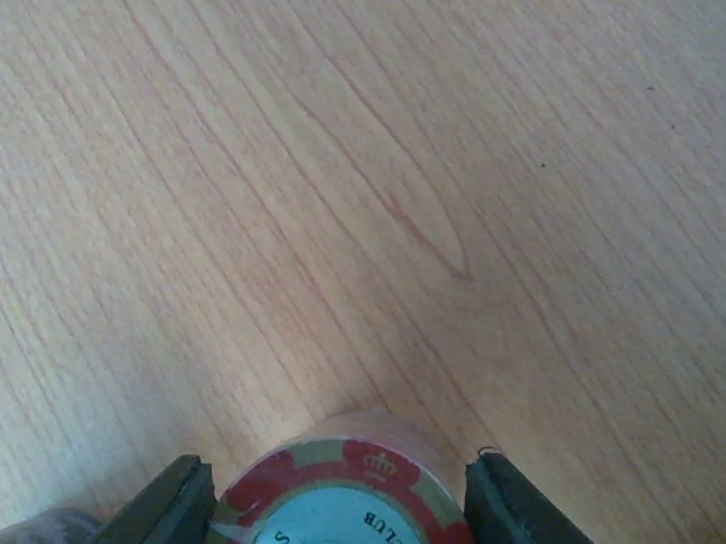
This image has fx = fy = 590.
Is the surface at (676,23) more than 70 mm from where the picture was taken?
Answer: Yes.
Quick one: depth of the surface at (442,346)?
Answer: Roughly 15.1 cm.
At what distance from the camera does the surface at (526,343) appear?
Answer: Around 14.9 cm.
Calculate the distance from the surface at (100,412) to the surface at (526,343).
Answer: 11.5 cm
